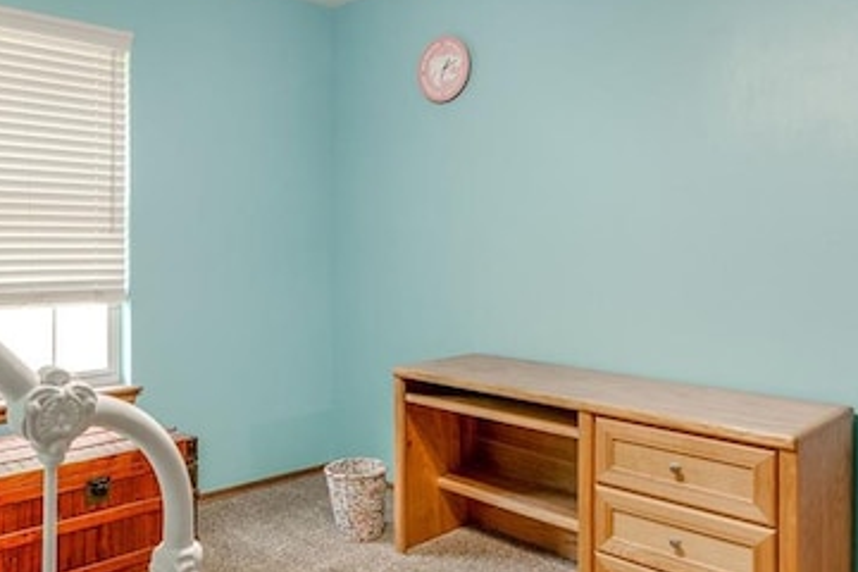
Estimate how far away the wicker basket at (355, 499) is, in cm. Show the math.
Edges: (357, 456), (358, 542)
Physical size ≈ 34.0 cm
Size in pixels = sqrt((358 - 357)^2 + (542 - 456)^2) = 86 px
Focal length ≈ 730 px
Depth = focal length * physical size / size in pixels = 730 * 34.0 / 86 = 288.6 cm
